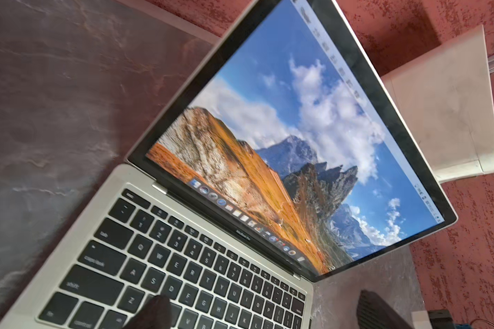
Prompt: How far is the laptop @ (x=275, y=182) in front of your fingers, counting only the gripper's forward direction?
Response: Approx. 14.7 centimeters.

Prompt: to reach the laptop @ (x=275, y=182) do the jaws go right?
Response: yes

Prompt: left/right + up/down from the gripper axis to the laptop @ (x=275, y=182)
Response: Right 1.1 centimeters / down 3.0 centimeters.

